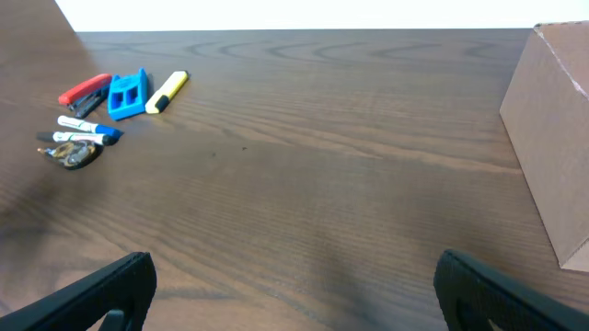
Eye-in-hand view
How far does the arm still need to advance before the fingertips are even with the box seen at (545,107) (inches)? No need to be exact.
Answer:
7in
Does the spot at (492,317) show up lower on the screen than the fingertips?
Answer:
Yes
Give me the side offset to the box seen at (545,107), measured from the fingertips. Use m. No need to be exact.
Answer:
Right 0.20m
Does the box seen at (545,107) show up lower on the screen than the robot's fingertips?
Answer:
No
